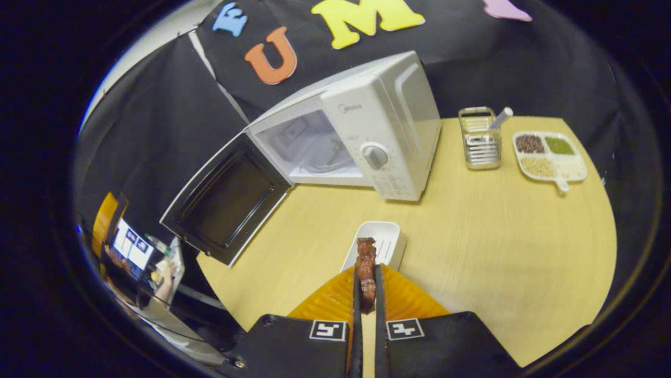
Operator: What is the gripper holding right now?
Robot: It is holding a reddish-brown piece of what looks like meat between its fingers.
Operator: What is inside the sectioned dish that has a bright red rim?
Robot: The sectioned dish has a white rim, not a red one, and it holds what look like small beans or grains in different colours.
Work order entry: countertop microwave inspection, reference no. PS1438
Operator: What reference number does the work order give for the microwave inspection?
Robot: The work order gives the reference number PS1438.
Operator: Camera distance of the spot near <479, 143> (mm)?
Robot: 313 millimetres
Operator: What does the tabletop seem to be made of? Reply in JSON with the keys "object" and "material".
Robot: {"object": "tabletop", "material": "light wood or wood-look laminate"}
